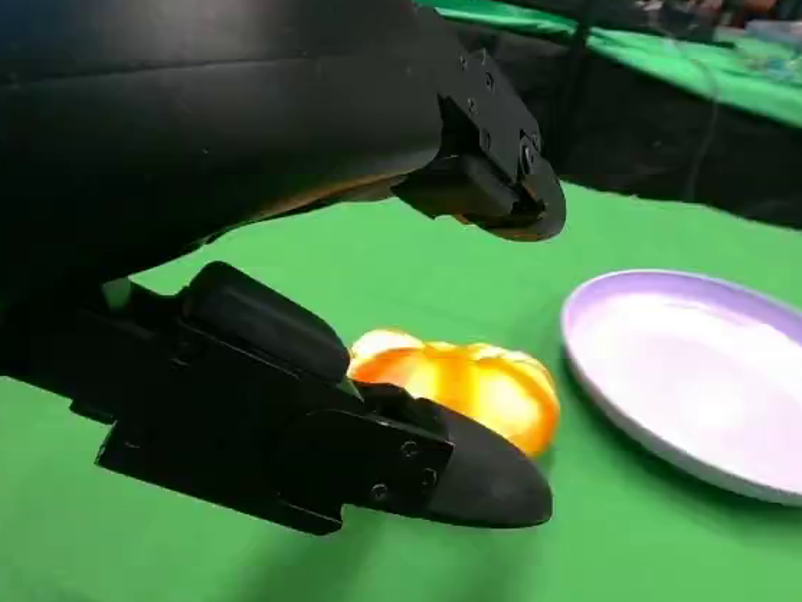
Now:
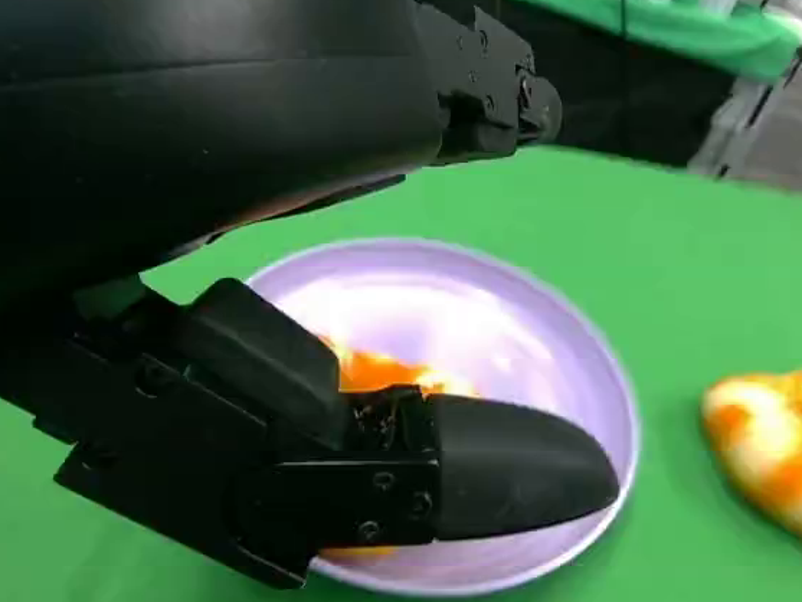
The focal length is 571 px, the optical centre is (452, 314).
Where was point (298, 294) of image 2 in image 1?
[615, 306]
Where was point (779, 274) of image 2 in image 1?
out of view
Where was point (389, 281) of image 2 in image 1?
[678, 307]
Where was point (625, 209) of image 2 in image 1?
out of view
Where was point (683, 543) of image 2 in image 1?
out of view
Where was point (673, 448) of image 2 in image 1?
out of view
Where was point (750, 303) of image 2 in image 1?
out of view
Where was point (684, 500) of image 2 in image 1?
out of view
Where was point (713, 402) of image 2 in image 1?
out of view
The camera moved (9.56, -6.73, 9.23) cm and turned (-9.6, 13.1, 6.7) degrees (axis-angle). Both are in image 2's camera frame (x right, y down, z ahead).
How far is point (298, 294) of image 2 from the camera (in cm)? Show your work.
Same point in image 1: (615, 306)
Lens distortion: small
Without the rotation = (615, 306) rotated by (9.6, -13.1, -6.7) degrees = (474, 200)
Disparity in x = 474 - 298 = 176 px
Pixels from centre = 474 - 452 = 22 px
Depth = (focal length × move right - pixels from centre × move ahead) / disparity = (571 × 9.56 - 22 × 9.23) / 176 = (5458.76 - 203.06) / 176 = 5255.7 / 176 = 29.9 cm
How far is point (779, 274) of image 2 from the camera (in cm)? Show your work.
Same point in image 1: out of view, so can't triangulate
Depth ≈ 43.6 cm
